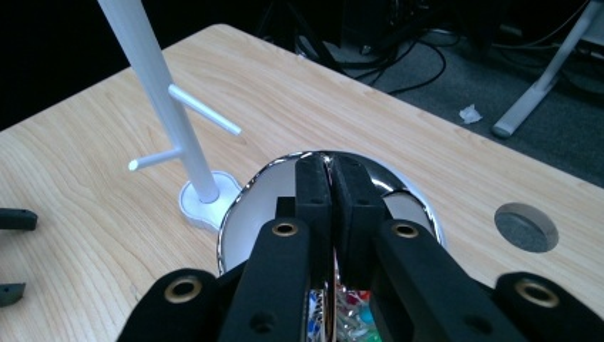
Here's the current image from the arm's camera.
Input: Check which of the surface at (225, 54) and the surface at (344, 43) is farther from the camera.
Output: The surface at (344, 43) is farther.
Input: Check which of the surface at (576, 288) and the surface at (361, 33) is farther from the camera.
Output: The surface at (361, 33) is farther.
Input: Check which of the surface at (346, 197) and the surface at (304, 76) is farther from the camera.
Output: The surface at (304, 76) is farther.
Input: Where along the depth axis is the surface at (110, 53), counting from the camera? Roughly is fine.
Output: It's roughly 90 centimeters from the lens.
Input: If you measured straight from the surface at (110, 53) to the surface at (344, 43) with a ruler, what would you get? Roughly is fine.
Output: approx 117 centimeters
